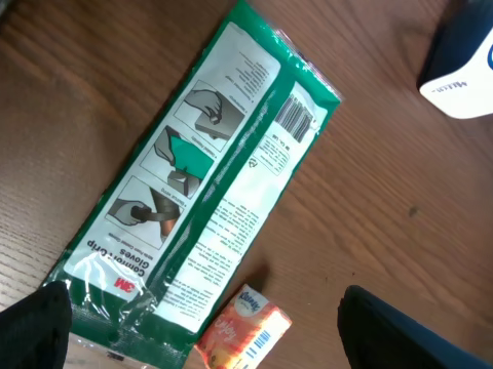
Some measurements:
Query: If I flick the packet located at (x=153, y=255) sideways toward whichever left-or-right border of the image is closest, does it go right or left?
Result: left
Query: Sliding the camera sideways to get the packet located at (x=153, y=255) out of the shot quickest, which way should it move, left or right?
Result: right
